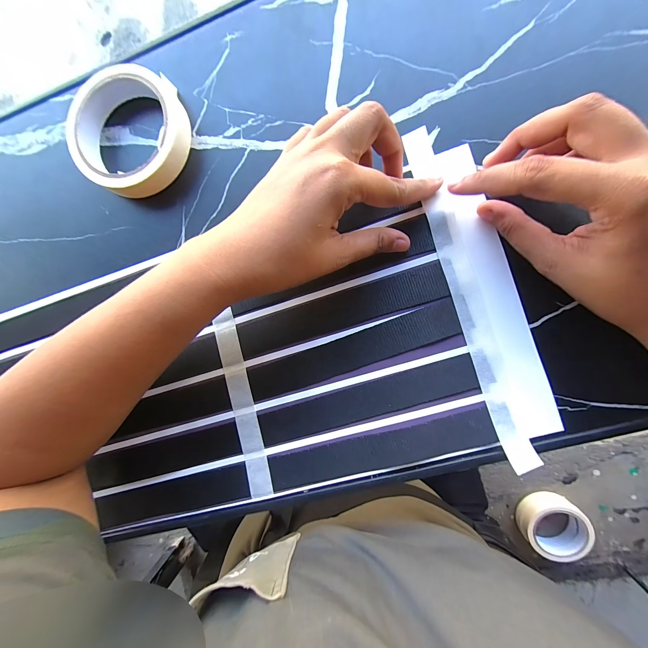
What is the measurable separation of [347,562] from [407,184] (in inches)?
10.18

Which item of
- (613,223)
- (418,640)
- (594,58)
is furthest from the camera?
(594,58)

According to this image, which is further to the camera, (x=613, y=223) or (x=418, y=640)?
(x=418, y=640)

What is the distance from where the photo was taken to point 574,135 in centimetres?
14.2

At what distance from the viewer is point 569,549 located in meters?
0.458

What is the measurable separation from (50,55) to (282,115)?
5.683ft

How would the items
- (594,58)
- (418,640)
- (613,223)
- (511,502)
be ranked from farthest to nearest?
(511,502), (594,58), (418,640), (613,223)

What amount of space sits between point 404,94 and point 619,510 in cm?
71.6

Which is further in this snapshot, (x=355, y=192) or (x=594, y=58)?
(x=594, y=58)

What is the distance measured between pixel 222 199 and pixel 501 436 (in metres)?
0.274

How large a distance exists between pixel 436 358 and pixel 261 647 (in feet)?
0.619

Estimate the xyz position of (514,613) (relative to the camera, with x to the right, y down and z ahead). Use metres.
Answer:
(0.104, 0.159, 0.150)

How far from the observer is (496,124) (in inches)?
7.59

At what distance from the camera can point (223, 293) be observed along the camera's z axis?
0.156m

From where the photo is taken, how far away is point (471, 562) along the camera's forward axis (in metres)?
0.180

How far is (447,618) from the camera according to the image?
0.152 meters

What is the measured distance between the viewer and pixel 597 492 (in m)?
0.475

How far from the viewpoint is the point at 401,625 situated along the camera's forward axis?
0.533 ft

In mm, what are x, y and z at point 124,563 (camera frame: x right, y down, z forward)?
(-475, 570, 655)

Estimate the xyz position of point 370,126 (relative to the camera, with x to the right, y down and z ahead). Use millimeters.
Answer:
(27, -115, 159)

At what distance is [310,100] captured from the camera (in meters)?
0.211

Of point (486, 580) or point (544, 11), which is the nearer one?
point (486, 580)

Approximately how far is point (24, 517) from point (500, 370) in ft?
1.010
